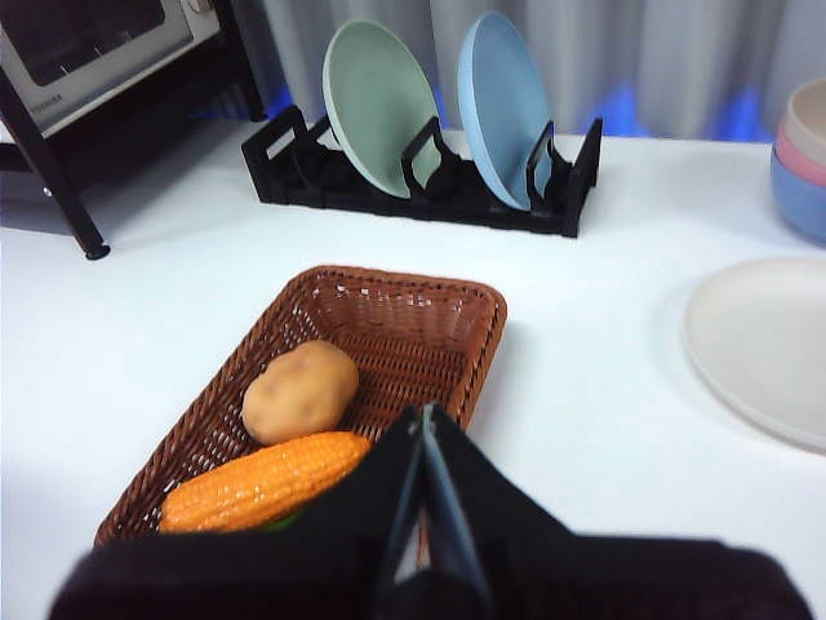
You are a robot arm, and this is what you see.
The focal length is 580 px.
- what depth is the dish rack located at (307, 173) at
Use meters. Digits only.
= 0.699
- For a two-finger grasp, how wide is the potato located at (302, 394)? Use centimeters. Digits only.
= 8.2
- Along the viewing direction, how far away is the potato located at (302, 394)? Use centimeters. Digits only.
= 39.5
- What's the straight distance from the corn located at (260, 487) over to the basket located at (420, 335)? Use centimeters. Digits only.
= 18.7
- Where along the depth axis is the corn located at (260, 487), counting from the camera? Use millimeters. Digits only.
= 360
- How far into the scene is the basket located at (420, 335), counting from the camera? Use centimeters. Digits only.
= 49.3
